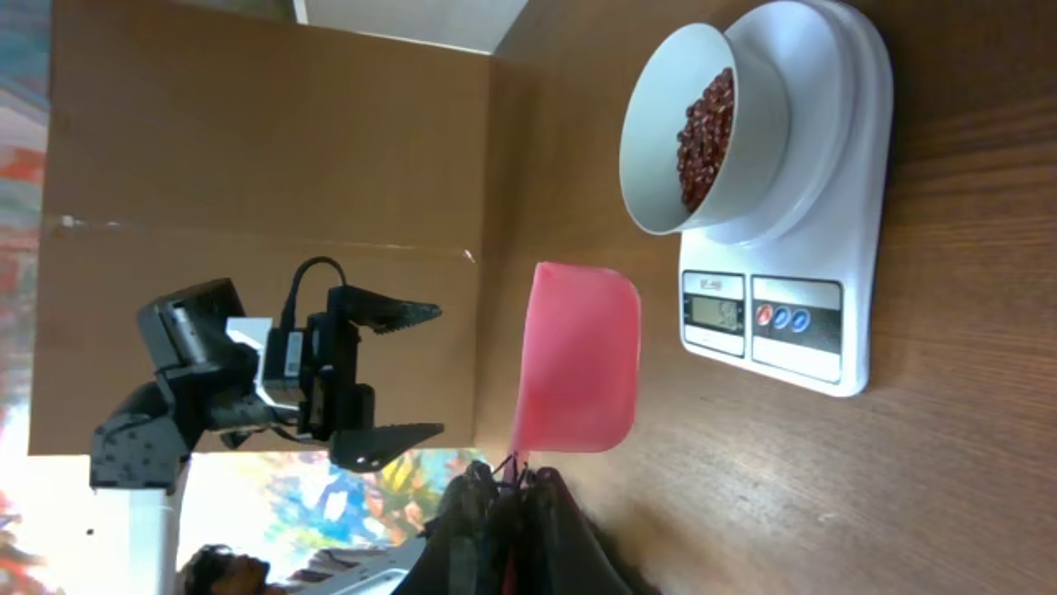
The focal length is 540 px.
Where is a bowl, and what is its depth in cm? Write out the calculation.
Pixel: (696, 52)
Opposite edges: (652, 234), (745, 48)
Apparent size = sqrt((745 - 652)^2 + (234 - 48)^2) = 208 px
Actual size: about 11.3 cm
Distance = focal length * actual size / apparent size = 540 * 11.3 / 208 = 29.3 cm
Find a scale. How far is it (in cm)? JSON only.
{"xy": [777, 266], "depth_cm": 31.6}
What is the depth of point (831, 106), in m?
0.267
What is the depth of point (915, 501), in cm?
25.5
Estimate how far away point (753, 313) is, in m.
0.337
